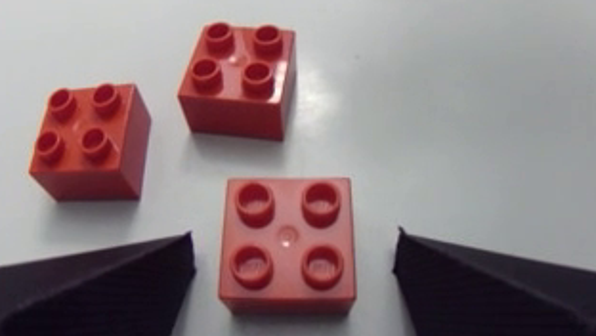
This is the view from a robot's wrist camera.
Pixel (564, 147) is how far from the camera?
I'd say 13.4 cm.

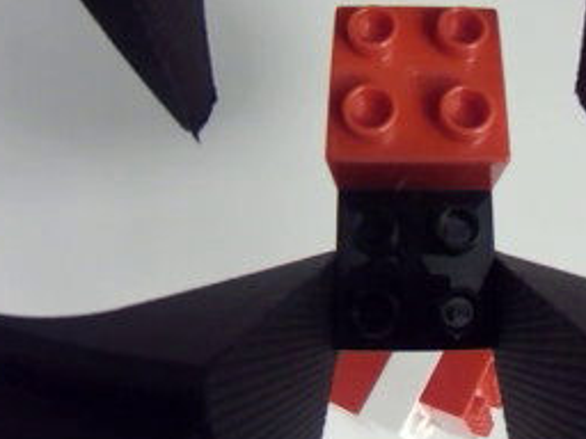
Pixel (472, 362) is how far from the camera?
I'd say 19.3 cm.

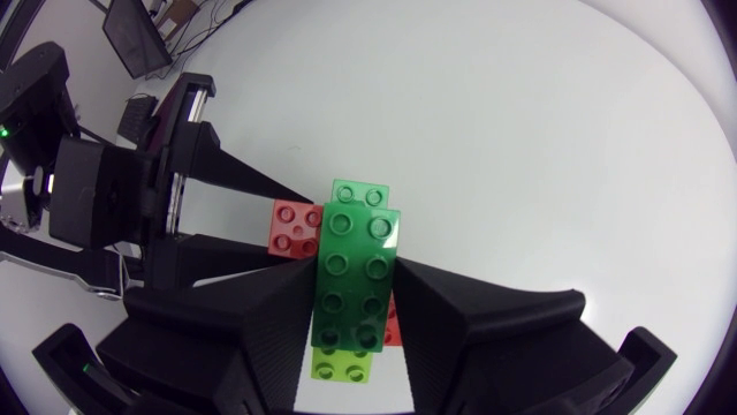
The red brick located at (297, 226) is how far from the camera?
I'd say 13.8 cm.

